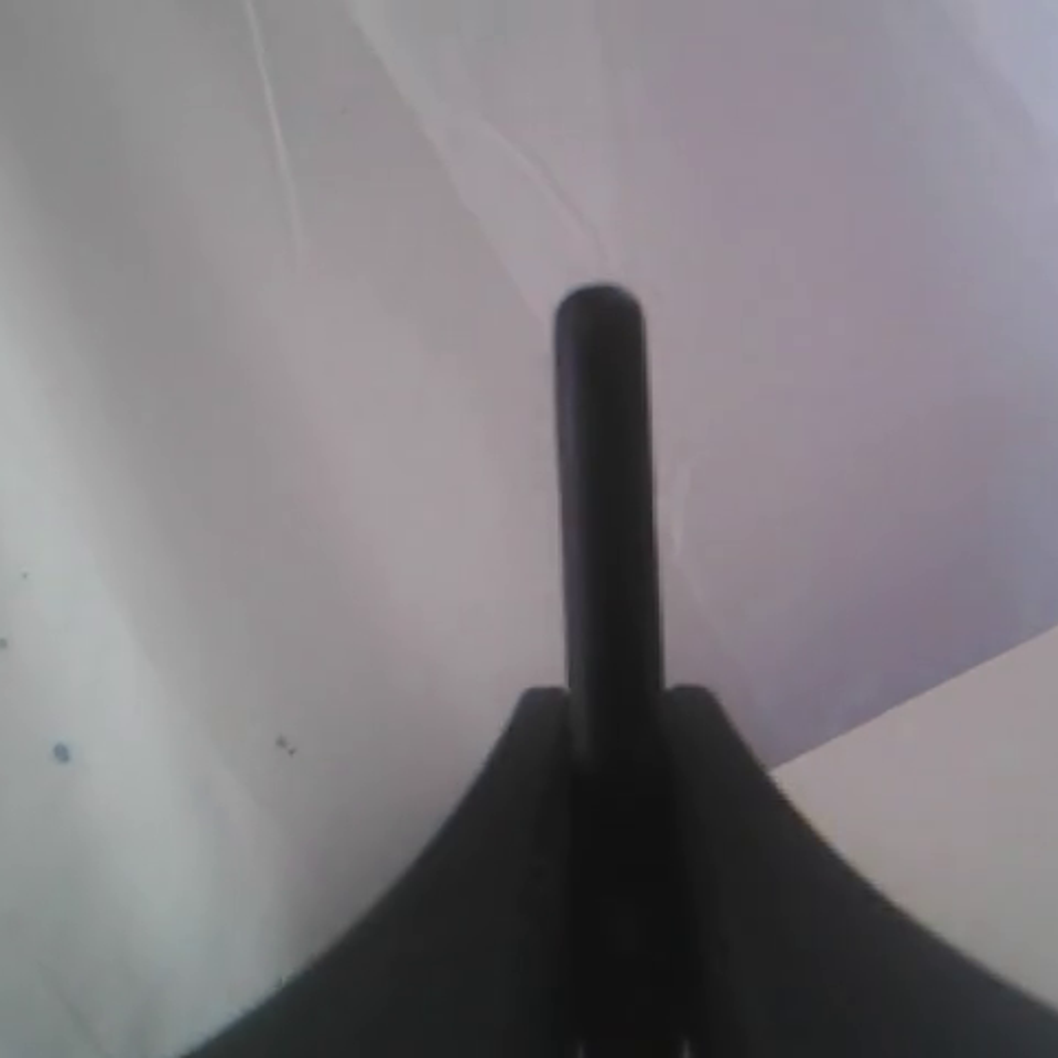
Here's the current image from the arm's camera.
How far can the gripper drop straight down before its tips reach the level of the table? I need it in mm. 218
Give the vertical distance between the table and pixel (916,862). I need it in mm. 0
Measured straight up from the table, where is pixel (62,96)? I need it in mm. 407
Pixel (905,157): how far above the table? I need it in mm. 207
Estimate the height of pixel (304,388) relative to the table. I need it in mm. 245
